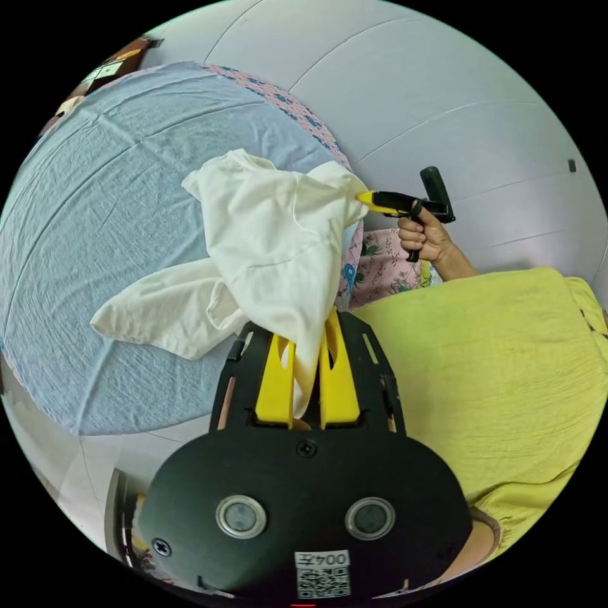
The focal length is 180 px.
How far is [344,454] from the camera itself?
0.044 m

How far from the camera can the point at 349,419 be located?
0.061m

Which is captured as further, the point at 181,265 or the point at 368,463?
the point at 181,265

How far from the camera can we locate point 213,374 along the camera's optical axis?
338 millimetres

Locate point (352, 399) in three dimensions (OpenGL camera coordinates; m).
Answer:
(0.019, -0.037, -0.067)

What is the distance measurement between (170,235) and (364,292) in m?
1.246

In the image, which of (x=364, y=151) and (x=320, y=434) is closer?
(x=320, y=434)

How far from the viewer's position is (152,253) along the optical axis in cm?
28.3

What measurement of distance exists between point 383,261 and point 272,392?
1448mm

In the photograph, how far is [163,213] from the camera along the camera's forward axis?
0.295 meters

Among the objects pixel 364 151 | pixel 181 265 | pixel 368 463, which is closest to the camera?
pixel 368 463

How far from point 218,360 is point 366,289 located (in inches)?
46.74

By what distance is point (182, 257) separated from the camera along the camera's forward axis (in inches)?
12.63

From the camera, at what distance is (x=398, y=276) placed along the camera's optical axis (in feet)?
4.161

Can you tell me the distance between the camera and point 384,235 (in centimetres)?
136.6

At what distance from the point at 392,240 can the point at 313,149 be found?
3.304ft

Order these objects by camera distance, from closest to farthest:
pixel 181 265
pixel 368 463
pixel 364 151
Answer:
1. pixel 368 463
2. pixel 181 265
3. pixel 364 151

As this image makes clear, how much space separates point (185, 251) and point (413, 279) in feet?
4.701

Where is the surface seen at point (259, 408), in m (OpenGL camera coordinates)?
(-0.019, -0.039, -0.063)

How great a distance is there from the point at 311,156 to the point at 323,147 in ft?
0.512

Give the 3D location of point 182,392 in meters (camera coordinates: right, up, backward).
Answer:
(-0.259, -0.174, -0.294)

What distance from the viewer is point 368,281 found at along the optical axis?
1317 millimetres
